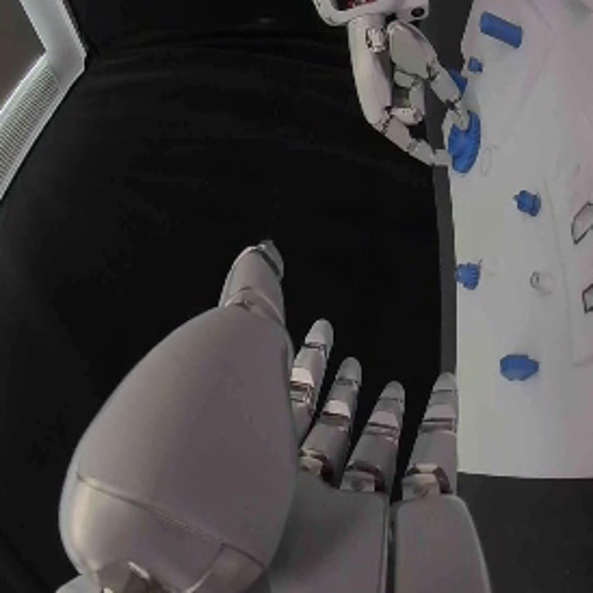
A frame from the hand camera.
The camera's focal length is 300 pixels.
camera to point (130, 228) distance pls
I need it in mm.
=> 718mm
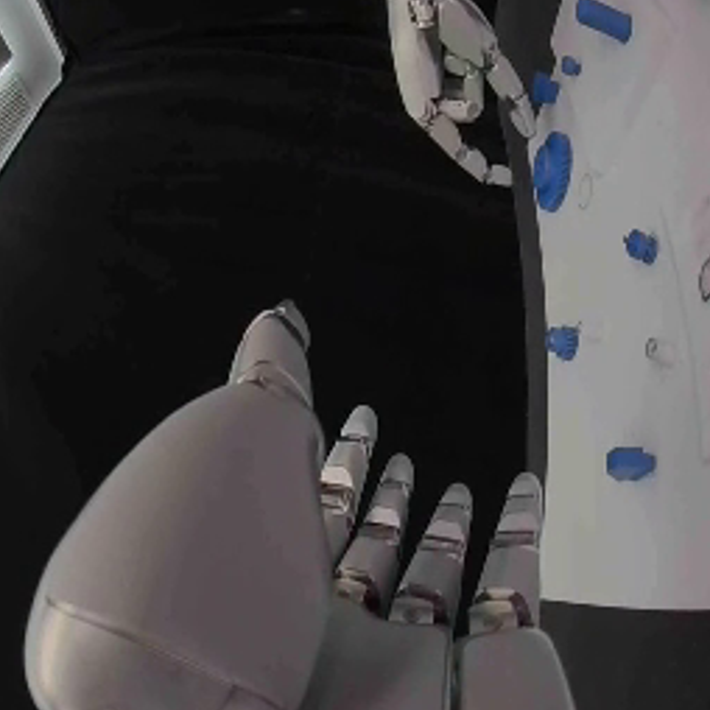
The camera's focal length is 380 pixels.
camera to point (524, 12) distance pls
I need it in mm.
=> 416mm
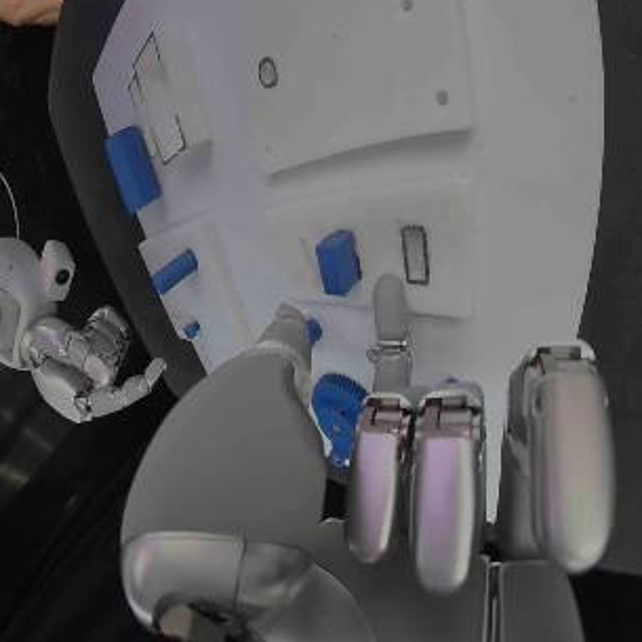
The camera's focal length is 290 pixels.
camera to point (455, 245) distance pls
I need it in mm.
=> 107mm
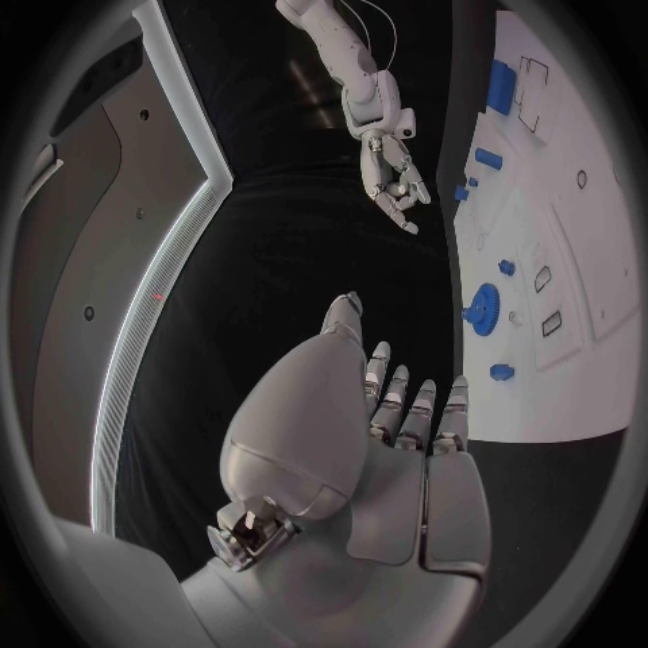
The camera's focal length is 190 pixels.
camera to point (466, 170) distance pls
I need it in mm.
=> 234mm
